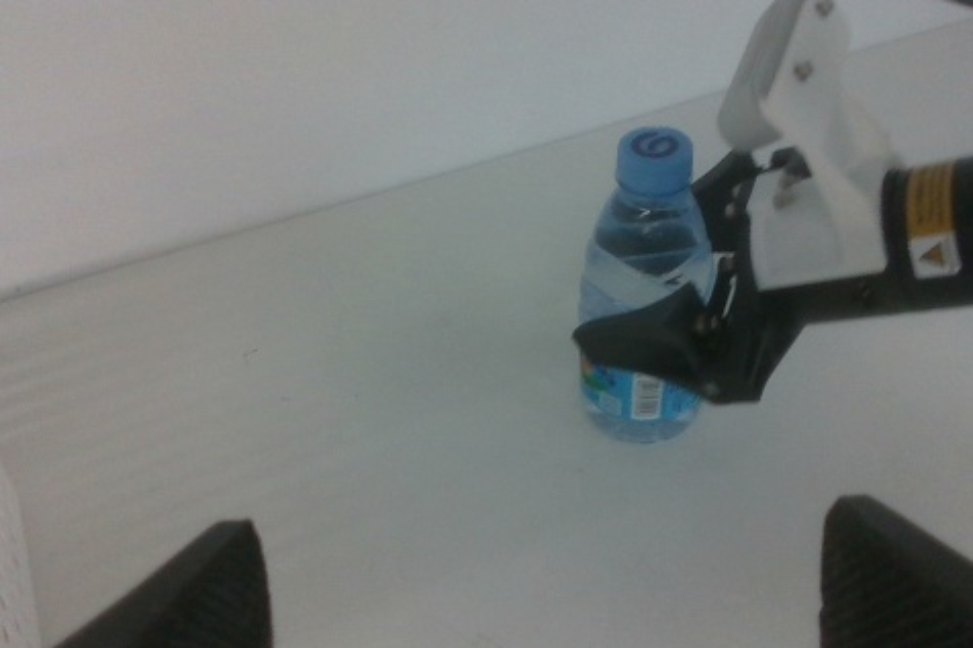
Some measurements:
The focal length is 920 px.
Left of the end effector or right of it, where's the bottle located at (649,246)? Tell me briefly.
Hmm, right.
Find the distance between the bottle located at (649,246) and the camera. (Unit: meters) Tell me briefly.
0.395 m from the camera.
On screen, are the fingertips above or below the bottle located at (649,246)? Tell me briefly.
In the shot, the fingertips are below the bottle located at (649,246).
